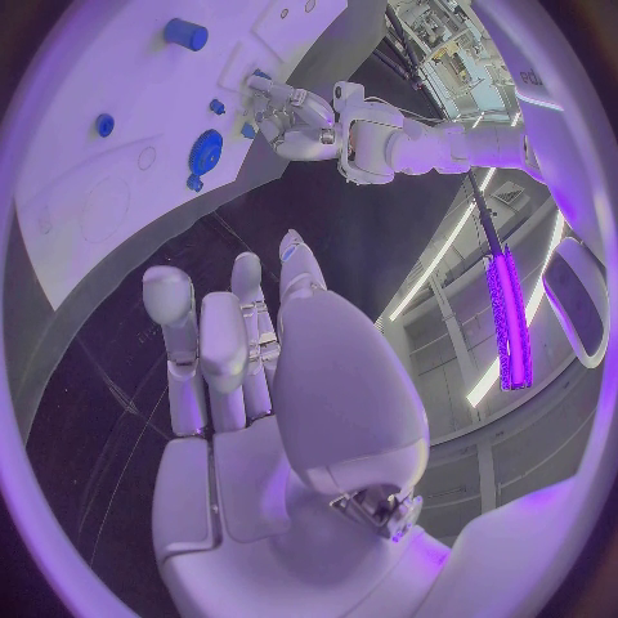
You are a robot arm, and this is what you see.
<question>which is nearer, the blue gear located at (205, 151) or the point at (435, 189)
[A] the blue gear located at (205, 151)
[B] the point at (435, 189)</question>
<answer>A</answer>
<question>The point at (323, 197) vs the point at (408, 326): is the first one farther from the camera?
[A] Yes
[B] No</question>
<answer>B</answer>
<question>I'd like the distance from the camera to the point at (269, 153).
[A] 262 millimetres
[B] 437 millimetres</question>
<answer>B</answer>
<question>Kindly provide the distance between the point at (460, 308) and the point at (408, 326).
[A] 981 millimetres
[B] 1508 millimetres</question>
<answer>A</answer>
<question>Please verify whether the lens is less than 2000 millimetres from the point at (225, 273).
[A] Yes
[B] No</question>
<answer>A</answer>
